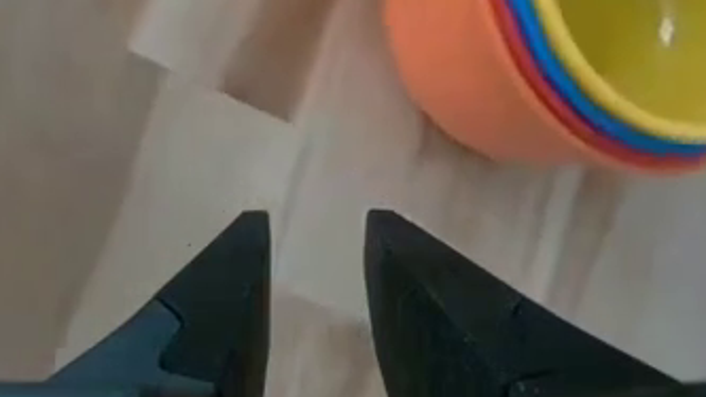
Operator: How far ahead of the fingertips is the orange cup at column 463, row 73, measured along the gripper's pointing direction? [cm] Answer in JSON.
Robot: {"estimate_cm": 5.0}
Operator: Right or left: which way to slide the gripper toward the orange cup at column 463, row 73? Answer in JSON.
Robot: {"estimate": "right"}
